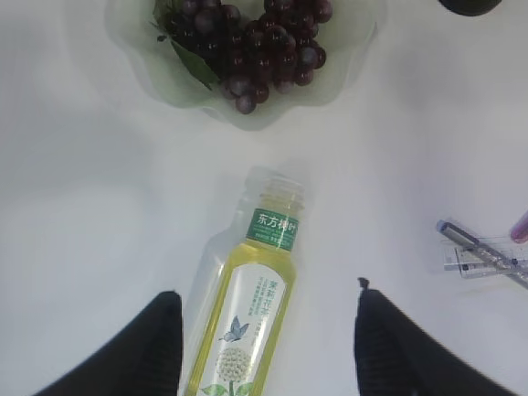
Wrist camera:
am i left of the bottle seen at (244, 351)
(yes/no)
No.
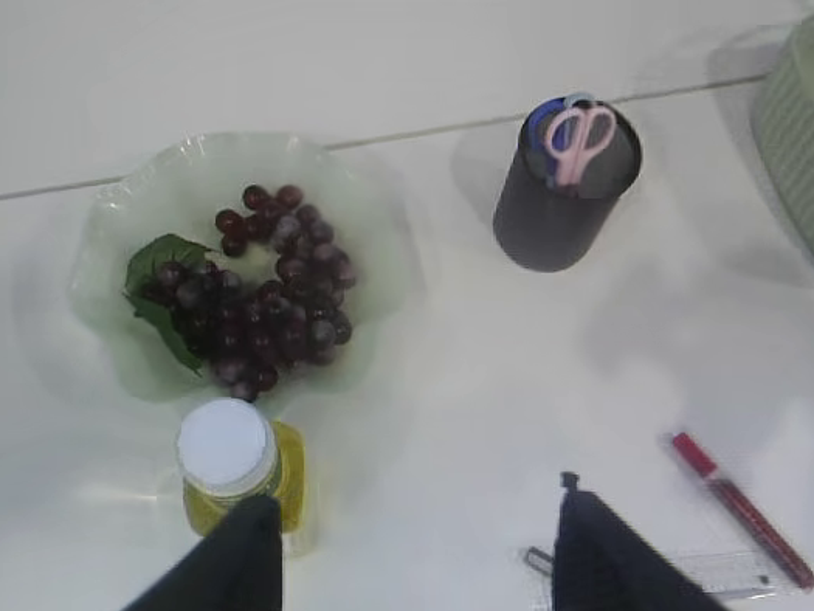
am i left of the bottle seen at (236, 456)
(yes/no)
No.
